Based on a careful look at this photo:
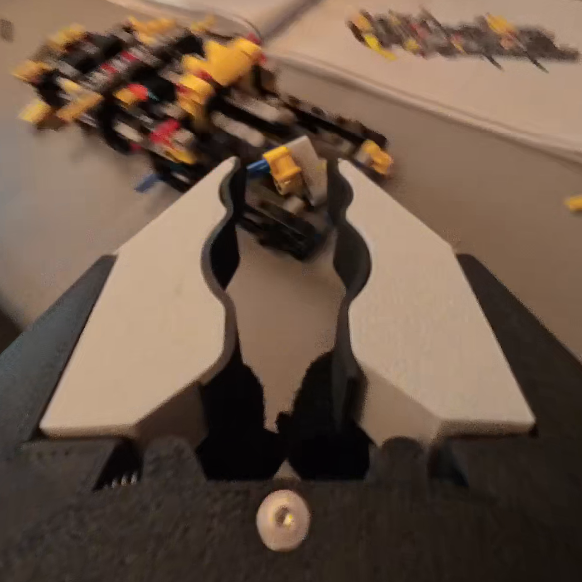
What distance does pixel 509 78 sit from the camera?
0.28 metres

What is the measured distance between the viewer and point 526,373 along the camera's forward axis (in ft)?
0.24

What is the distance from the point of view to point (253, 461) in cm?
18.7

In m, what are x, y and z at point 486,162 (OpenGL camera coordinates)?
(0.115, 0.079, -0.254)

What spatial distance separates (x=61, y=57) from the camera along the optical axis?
28.2 centimetres

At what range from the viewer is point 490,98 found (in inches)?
10.90

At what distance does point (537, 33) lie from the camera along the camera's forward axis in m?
0.31

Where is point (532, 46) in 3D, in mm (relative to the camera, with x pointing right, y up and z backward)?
(178, 182, -301)

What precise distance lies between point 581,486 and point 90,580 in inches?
2.26

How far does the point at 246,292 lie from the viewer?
0.22 metres

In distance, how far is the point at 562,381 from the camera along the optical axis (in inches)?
2.84

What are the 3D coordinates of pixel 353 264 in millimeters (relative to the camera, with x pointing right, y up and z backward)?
(14, 8, -103)

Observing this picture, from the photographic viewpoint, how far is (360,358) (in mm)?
75
